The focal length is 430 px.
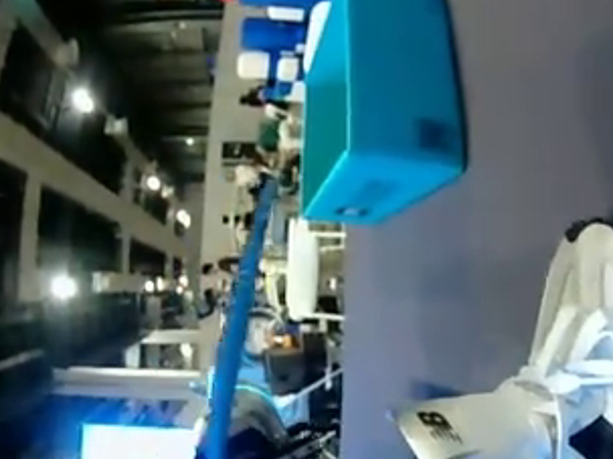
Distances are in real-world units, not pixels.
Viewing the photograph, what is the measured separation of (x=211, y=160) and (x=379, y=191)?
6974mm

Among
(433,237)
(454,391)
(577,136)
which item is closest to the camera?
(577,136)

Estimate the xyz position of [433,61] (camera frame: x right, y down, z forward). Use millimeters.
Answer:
(155, -217, 492)

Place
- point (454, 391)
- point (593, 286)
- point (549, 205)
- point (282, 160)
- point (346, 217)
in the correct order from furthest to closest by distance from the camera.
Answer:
point (282, 160) → point (346, 217) → point (454, 391) → point (549, 205) → point (593, 286)

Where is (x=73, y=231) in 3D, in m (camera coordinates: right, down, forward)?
(-4.007, -0.138, 6.627)

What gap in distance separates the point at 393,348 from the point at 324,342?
234.4 cm

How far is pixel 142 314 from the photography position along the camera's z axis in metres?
6.93

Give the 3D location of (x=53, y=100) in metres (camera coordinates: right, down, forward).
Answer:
(-4.104, -2.360, 5.965)

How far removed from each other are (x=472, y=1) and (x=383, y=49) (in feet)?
0.44

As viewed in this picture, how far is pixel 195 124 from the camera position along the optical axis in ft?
24.99

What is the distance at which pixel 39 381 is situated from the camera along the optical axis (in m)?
5.38

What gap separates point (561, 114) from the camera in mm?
306

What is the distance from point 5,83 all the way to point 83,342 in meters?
4.47

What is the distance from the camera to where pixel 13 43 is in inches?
188.32

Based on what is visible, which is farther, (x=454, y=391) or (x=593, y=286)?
(x=454, y=391)

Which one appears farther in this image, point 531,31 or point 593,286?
point 531,31

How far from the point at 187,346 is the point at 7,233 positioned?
3376mm

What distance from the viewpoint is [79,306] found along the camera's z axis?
6515 mm

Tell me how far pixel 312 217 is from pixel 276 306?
2.73m

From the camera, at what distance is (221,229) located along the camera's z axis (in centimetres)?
700.6

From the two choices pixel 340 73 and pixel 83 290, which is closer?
pixel 340 73

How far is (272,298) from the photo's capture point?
3470 mm

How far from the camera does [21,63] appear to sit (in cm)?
505.0
